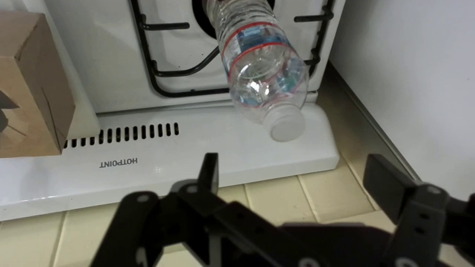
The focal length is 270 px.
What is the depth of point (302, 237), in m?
0.09
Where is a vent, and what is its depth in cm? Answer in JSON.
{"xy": [127, 134], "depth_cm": 37.2}
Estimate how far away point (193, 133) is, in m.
0.38
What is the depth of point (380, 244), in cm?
8.6
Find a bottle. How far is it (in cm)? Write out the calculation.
Pixel: (266, 69)
Edges: (227, 76), (297, 54)
Apparent span = sqrt((297 - 227)^2 + (76 - 54)^2) = 73 px
True span: about 5.9 cm
Depth = focal length * true span / apparent span = 270 * 5.9 / 73 = 21.8 cm
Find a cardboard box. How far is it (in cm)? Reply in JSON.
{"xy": [37, 102], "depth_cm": 22.0}
